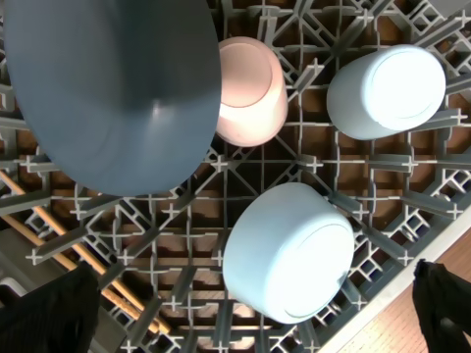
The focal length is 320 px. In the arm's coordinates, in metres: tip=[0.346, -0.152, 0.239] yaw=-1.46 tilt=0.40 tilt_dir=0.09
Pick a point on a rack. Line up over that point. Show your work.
Rack: at (409, 196)
Spot straight below the gripper: (248, 214)
Gap right in the picture ≈ 0.162 m
Gap up in the picture ≈ 0.009 m
Picture right, in the arm's axes = (cos(yaw), sin(yaw)) = (cos(-1.46), sin(-1.46)) = (0.111, -0.994)
Picture up, in the arm's axes = (-sin(yaw), cos(yaw)) = (0.994, 0.111)
Move = gap right × picture right + gap up × picture up = 0.162 × (0.111, -0.994) + 0.009 × (0.994, 0.111) = (0.027, -0.160) m
Target = tip + move = (0.346, -0.152) + (0.027, -0.160) = (0.373, -0.312) m
Length of the move = √(0.027² + (-0.160)²) = 0.162 m
Lined up before the move (within 0.02 m)? 0.162 ≥ 0.02, so no
